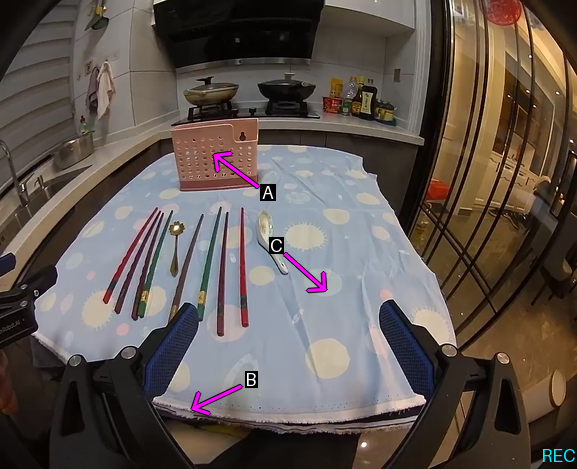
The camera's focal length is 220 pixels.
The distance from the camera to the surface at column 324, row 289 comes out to 10.8 inches.
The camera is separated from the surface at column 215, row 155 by 16.7 inches.
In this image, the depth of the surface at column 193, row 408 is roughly 6.0 inches.
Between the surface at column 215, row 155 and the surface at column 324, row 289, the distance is 13.6 inches.
